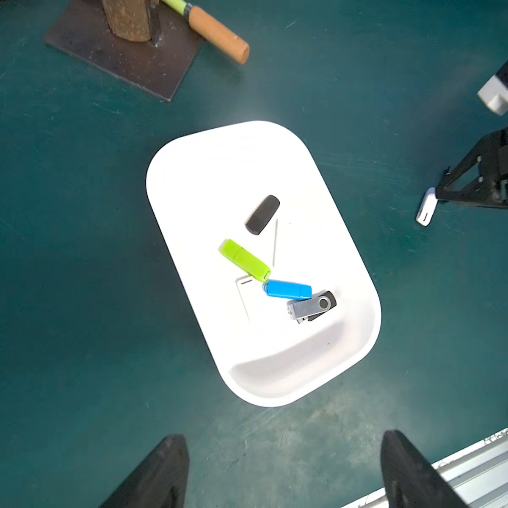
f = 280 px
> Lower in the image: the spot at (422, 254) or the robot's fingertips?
the robot's fingertips
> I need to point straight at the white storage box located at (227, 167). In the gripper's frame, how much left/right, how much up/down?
left by 6.6 centimetres; up by 3.6 centimetres
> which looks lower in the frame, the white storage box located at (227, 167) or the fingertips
the fingertips
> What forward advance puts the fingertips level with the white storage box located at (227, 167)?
around 26.8 centimetres
